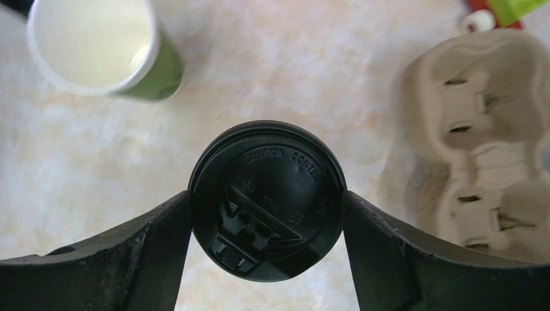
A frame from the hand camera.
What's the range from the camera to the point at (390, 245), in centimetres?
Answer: about 8.6 cm
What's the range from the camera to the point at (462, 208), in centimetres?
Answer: about 26.2 cm
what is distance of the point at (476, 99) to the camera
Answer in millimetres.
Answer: about 259 mm
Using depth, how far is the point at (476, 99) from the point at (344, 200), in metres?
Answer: about 0.208 m
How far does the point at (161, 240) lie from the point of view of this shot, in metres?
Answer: about 0.101 m
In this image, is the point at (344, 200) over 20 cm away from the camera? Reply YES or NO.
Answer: NO
